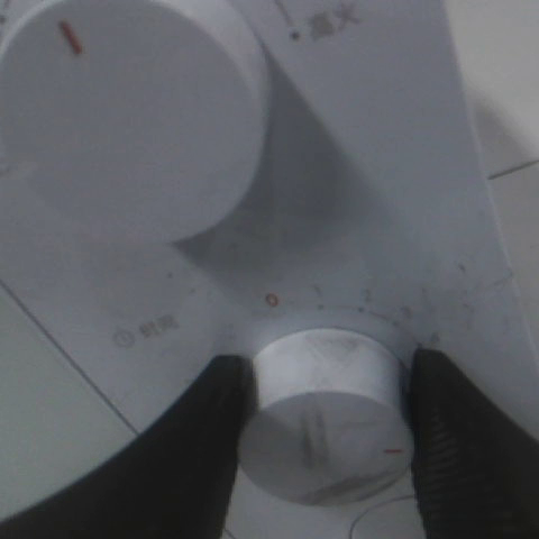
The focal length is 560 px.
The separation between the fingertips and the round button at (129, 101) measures 7.3 centimetres.
